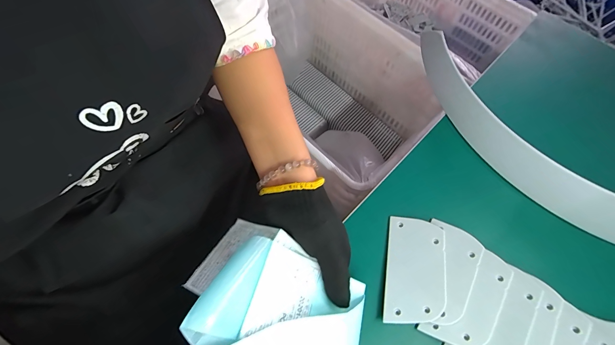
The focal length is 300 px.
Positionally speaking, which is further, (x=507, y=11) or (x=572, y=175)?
(x=507, y=11)

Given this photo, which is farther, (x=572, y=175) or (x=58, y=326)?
(x=572, y=175)

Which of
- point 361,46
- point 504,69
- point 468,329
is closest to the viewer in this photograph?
point 468,329

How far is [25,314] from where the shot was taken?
1.011 ft

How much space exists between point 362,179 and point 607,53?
0.469 m

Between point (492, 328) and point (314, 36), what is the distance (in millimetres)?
859

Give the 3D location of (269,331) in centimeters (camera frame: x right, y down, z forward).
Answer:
(-3.2, 13.2, 24.6)

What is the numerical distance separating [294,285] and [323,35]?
31.42 inches

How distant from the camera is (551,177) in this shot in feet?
1.232

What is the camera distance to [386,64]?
784 mm

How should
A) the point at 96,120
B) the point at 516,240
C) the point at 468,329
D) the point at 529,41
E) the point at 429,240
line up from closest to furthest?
the point at 96,120 → the point at 468,329 → the point at 429,240 → the point at 516,240 → the point at 529,41

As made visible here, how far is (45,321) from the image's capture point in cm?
31.3

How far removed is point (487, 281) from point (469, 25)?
2.954 feet

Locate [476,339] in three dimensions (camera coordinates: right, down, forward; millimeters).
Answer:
(174, 172, 307)

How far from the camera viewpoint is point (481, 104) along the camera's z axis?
16.20 inches

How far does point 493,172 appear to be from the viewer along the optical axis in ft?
1.362

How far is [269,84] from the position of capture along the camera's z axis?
1.088 ft

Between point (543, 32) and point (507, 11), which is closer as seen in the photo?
point (543, 32)

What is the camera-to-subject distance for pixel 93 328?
1.047 feet

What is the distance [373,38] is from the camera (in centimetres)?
76.1

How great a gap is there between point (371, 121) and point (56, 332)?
83.6 cm

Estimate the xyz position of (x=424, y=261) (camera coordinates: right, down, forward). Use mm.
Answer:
(135, 103, 343)

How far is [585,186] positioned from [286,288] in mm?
379
